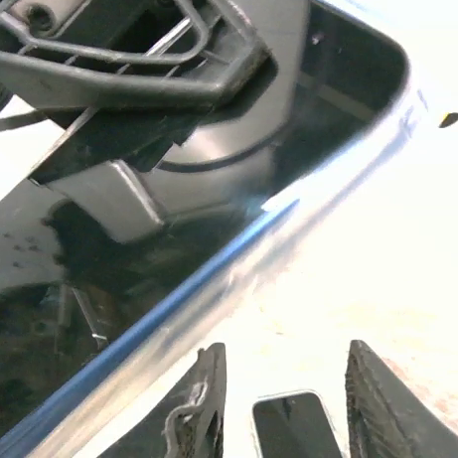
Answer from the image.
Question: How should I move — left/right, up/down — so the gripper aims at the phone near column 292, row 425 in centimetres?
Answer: Right: 0.7 cm, down: 25.3 cm

